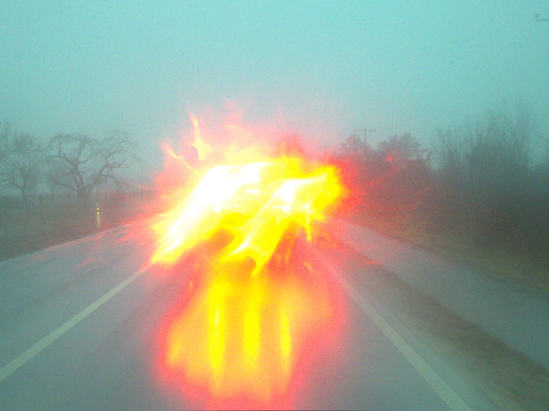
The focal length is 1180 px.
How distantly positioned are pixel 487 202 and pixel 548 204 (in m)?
11.0

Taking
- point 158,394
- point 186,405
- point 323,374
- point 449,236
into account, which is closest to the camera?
point 186,405

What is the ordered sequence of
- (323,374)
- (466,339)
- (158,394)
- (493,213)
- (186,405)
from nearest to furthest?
(186,405), (158,394), (323,374), (466,339), (493,213)

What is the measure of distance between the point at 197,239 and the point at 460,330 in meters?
8.81

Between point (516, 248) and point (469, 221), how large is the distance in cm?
969

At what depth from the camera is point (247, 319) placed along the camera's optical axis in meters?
21.7

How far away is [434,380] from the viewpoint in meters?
9.50

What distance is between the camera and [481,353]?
464 inches

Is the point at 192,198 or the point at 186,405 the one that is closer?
the point at 186,405

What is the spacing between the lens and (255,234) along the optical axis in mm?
21811

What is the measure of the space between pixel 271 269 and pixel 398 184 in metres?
33.2

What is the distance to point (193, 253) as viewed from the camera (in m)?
21.8

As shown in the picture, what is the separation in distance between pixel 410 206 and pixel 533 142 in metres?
20.2

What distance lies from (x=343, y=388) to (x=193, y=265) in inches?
520

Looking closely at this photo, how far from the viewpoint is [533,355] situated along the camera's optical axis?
11.8 metres

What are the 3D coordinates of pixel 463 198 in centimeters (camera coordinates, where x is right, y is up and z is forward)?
(615, 24, 3824)

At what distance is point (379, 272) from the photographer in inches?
898

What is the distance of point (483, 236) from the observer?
3171 centimetres

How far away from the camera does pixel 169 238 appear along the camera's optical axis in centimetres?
2172

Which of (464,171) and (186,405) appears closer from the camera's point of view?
(186,405)

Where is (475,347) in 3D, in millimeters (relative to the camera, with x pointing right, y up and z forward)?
(2052, -1446, 12035)

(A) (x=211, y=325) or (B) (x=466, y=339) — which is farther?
(A) (x=211, y=325)

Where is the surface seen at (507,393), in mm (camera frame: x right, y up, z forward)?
(1813, -1457, 9156)
